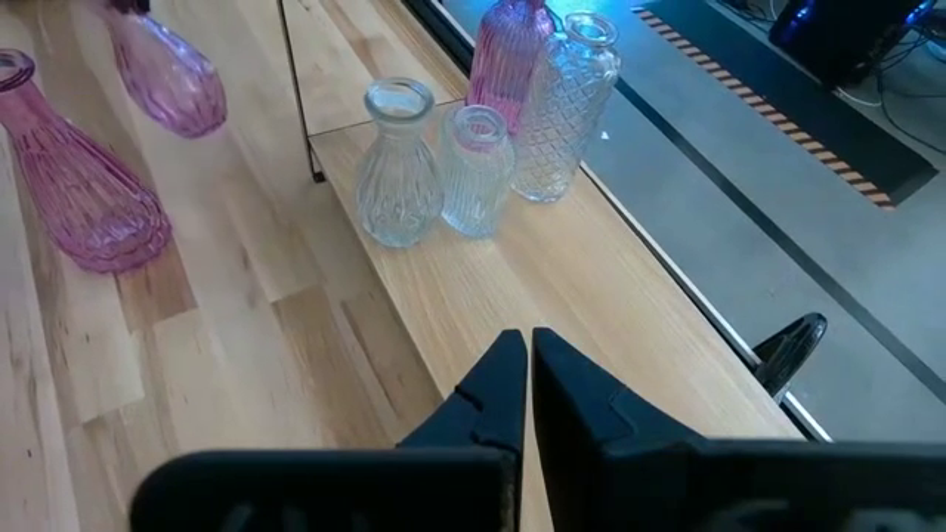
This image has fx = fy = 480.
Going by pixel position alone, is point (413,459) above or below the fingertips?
below
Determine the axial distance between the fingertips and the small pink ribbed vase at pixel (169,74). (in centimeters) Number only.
25.7
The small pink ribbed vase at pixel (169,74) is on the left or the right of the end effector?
left
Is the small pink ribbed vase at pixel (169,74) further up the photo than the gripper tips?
yes
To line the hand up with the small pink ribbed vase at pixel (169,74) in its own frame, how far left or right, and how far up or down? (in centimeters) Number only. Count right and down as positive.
(-22.7, -6.4)
